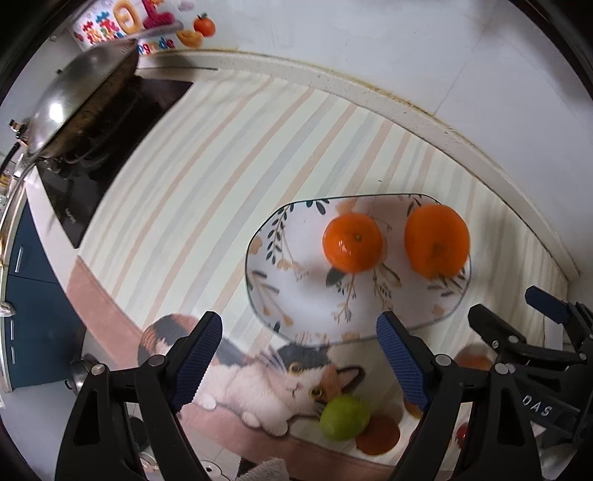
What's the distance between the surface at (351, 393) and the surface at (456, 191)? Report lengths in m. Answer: 0.326 m
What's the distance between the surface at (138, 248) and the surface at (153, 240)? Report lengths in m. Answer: 0.029 m
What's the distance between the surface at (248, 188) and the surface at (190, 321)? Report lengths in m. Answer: 0.186 m
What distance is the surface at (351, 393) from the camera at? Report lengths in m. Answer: 0.232 m
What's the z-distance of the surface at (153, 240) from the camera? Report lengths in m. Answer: 0.273 m
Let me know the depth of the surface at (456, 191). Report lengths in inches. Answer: 11.2 in
